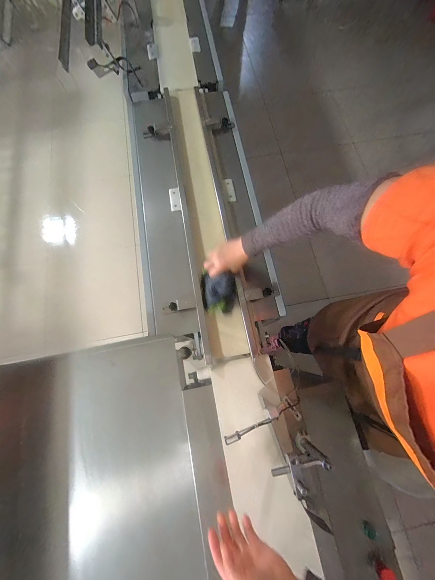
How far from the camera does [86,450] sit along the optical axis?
1.714 ft

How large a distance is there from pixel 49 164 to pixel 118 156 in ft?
1.90

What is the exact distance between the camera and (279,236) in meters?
0.46

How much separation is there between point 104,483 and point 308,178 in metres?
1.52

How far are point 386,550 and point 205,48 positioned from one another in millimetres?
1832

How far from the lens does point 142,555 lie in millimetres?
504

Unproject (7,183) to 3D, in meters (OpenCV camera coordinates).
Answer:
(-1.663, -0.845, 1.700)

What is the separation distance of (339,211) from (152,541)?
818 mm

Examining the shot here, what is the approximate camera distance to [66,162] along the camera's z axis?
1.93 meters

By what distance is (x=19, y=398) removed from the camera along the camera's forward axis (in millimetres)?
558

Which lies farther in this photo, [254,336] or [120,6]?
[120,6]

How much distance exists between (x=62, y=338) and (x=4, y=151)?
5.114 ft

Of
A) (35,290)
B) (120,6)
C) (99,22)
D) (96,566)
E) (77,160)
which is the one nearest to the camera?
(96,566)

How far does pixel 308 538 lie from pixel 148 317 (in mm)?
610

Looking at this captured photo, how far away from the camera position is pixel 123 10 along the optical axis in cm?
97.0

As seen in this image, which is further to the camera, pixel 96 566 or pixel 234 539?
pixel 96 566

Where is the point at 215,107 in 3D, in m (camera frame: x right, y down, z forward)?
(-0.009, -0.707, 0.832)

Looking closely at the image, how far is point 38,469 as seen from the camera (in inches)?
20.47

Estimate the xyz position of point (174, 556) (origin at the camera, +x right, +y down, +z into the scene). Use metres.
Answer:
(-0.104, 0.643, 0.516)

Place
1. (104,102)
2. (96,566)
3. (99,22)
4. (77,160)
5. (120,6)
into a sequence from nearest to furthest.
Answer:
1. (96,566)
2. (99,22)
3. (120,6)
4. (104,102)
5. (77,160)

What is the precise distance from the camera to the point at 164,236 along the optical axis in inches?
32.77

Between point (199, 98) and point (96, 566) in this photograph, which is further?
point (199, 98)

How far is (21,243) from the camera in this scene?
158.0 centimetres
